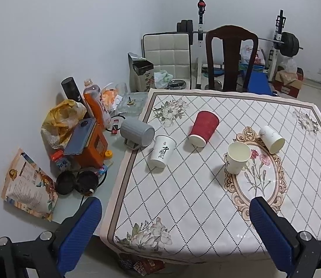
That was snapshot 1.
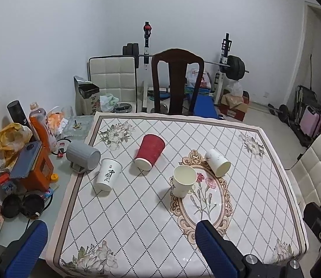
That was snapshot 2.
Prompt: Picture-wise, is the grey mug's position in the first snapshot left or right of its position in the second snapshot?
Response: Right.

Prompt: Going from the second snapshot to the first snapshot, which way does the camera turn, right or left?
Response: Left.

